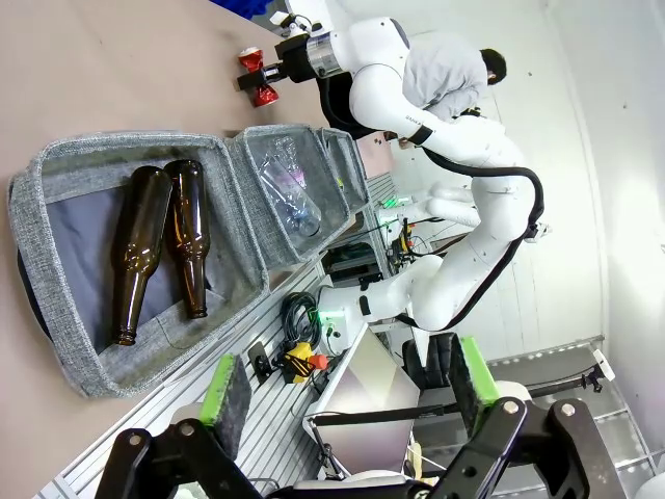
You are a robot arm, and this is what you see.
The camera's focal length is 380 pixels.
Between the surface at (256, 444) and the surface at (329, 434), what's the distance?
0.2 m
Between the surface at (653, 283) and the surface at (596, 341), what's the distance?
1.5 m
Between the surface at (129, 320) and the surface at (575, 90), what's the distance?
3.7 m
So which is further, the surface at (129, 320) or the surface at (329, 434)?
The surface at (329, 434)
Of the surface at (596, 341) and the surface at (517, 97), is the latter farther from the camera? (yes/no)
No
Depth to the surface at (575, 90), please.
2.7 m
